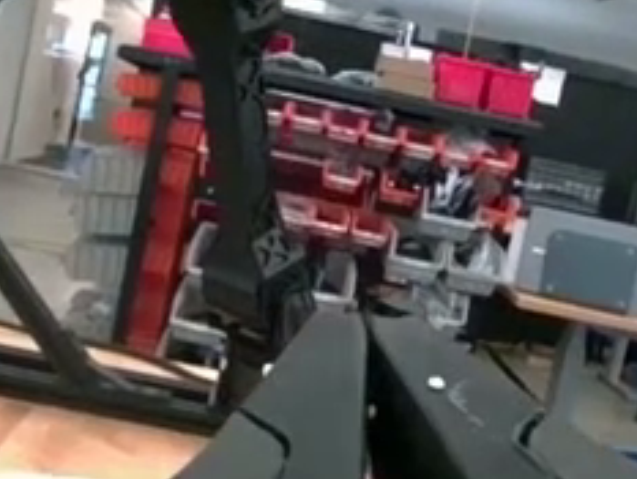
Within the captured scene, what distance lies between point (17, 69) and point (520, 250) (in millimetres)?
2998

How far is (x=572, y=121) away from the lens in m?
3.96

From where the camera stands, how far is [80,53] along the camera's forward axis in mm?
4405

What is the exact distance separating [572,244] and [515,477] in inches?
91.39

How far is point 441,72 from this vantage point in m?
2.40

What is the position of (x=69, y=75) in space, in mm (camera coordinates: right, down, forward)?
(-1274, -840, 4407)

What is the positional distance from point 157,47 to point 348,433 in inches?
110.03

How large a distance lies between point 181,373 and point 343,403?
777 millimetres

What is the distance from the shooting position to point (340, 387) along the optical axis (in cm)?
8.1

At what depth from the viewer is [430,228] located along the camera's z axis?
2.28 m

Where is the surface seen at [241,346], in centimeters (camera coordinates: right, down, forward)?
(-6.6, 8.8, 74.8)

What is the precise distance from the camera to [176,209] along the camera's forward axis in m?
2.59

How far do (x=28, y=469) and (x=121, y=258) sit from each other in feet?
7.00

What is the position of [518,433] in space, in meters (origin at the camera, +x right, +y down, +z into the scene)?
(0.016, 0.015, 0.072)

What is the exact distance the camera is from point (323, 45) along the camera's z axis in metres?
3.59

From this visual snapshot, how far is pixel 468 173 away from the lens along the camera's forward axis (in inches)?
91.40

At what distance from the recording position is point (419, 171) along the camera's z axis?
2.32 meters
